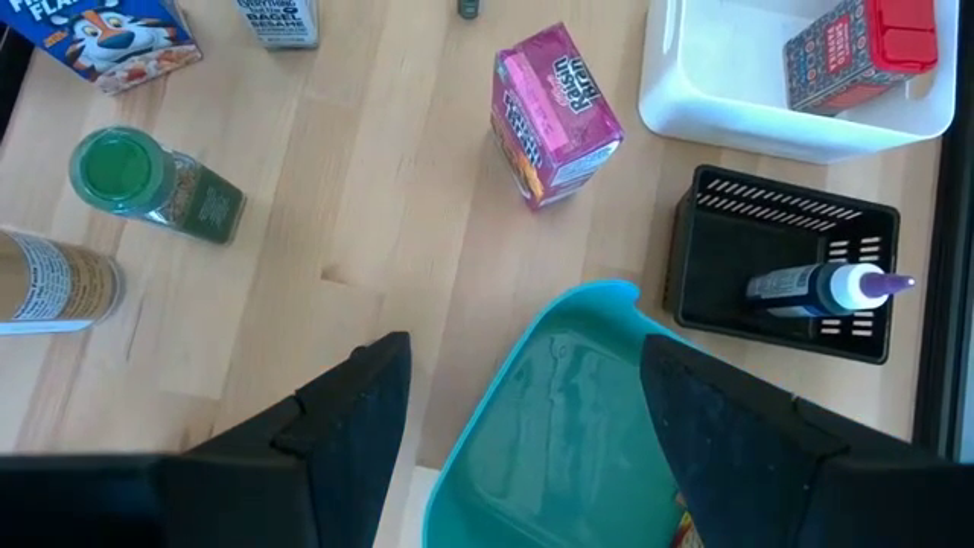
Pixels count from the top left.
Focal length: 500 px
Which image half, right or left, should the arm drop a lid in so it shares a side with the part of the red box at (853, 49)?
right

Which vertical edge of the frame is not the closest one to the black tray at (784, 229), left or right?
left

